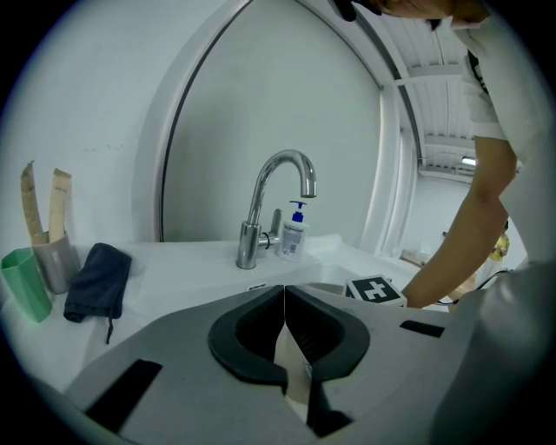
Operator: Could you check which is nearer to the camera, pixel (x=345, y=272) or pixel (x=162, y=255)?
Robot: Going with pixel (x=162, y=255).
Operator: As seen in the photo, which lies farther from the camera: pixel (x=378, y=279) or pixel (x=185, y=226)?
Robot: It's pixel (x=185, y=226).
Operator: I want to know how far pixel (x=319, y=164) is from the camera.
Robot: 63.4cm from the camera.
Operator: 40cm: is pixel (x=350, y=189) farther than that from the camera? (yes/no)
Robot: yes
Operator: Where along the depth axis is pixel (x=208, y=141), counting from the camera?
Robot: It's roughly 35.1cm from the lens.
